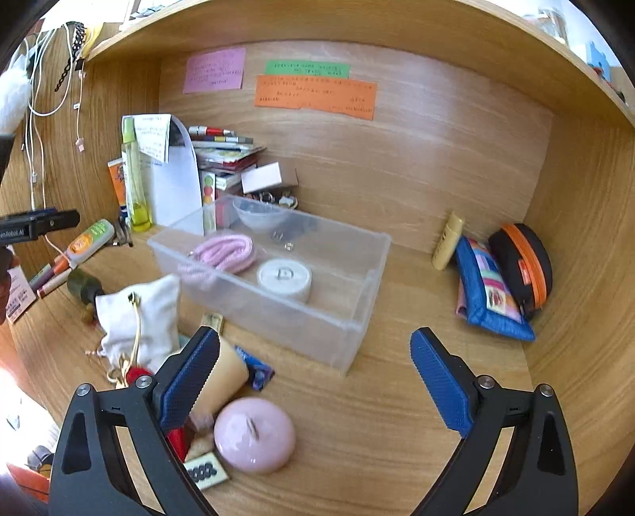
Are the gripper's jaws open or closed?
The jaws are open, with a wide gap between the two blue pads.
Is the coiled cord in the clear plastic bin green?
No, the coiled cord in the clear bin is pink.
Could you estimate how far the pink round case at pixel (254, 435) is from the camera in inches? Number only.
5.0
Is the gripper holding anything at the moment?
No, there is nothing held between its jaws.
